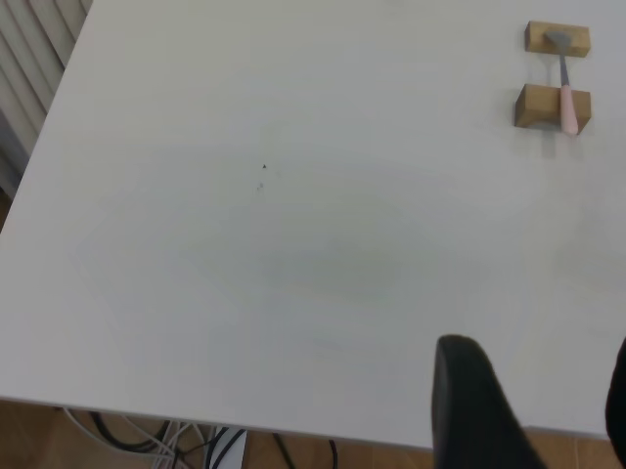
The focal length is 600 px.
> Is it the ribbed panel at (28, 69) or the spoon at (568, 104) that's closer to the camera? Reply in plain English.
The spoon is nearer.
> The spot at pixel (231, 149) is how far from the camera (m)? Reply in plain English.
Estimated at 0.566 m.
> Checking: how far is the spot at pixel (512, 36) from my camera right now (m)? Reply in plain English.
Maybe 0.636 m.
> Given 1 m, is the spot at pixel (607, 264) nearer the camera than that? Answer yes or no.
Yes
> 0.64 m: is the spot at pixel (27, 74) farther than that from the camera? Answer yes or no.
Yes
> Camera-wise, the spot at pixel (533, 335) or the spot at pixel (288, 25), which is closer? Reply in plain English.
The closer one is the spot at pixel (533, 335).
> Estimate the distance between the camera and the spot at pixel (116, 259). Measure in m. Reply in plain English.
Around 0.512 m.
